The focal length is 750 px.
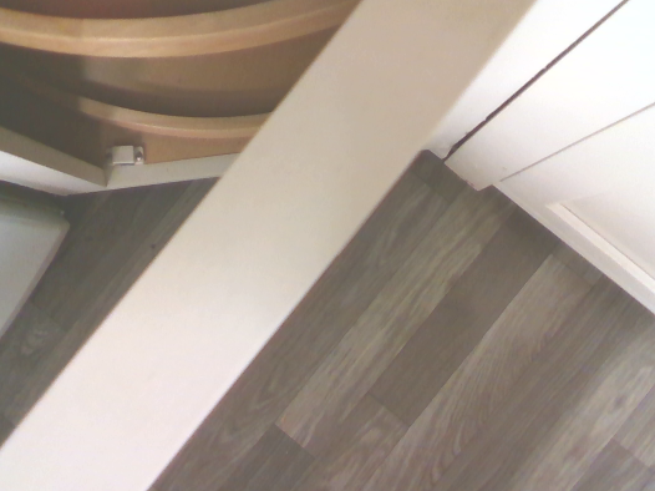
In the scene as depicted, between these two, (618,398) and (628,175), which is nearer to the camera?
(628,175)

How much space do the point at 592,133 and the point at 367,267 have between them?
40.6 cm

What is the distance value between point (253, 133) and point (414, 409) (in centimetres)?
38.3

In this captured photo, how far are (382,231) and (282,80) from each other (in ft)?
0.763

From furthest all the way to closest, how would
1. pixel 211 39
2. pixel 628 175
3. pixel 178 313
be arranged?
1. pixel 628 175
2. pixel 211 39
3. pixel 178 313

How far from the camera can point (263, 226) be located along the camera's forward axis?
0.345 feet

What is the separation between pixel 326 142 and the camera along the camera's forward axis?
0.105 m

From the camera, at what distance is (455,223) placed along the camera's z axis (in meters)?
0.913

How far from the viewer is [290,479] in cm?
90.7

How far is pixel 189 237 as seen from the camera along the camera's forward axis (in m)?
0.105

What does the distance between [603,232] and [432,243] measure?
0.217 metres

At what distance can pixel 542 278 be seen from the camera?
0.913 m

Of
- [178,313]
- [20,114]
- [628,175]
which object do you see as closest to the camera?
[178,313]

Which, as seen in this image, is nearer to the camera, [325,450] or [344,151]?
[344,151]

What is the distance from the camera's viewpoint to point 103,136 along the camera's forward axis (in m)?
0.809

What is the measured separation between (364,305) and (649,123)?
0.489 m

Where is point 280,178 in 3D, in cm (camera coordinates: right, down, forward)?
(-0.7, -0.9, 10.5)

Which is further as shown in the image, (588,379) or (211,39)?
(588,379)

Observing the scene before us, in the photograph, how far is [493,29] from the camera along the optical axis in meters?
0.105

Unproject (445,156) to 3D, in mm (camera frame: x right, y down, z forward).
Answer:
(139, -106, 892)

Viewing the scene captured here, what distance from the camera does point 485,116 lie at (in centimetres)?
67.0

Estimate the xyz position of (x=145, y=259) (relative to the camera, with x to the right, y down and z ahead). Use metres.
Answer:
(-0.219, 0.017, 0.905)

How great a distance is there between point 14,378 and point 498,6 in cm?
91.1
